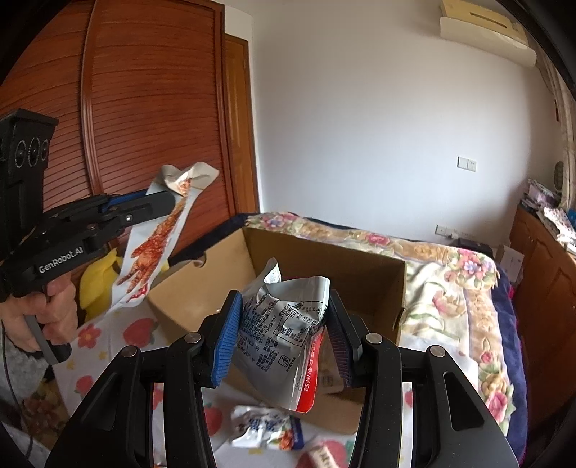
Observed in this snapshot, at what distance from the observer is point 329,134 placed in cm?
168.3

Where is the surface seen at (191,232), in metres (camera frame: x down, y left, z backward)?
(-0.030, 0.437, -1.009)

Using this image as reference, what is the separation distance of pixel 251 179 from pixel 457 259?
1.889m

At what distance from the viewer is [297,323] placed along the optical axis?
0.093 meters

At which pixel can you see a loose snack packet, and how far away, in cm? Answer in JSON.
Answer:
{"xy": [266, 428], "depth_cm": 18.5}

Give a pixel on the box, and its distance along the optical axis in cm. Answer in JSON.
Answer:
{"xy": [324, 259], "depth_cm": 36.3}

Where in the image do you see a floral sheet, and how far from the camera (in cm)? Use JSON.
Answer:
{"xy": [449, 288], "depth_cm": 71.7}

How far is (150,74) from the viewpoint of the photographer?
0.587m

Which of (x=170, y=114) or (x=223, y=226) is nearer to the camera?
(x=170, y=114)

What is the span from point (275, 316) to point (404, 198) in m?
1.846

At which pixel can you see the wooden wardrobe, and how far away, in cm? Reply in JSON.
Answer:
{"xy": [143, 107], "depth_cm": 62.9}

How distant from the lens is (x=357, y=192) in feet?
5.902

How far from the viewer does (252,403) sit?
230 mm

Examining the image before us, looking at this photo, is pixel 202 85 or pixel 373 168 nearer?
pixel 202 85

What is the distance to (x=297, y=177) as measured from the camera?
2.024 metres

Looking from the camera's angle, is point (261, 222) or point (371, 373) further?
point (261, 222)

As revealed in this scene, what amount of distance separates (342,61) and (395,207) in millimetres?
1303

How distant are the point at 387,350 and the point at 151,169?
94.3 centimetres

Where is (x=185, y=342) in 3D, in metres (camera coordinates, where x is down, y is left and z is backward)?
(0.039, 0.037, -0.072)

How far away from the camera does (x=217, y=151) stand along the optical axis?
104.3 centimetres

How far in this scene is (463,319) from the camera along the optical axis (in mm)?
560
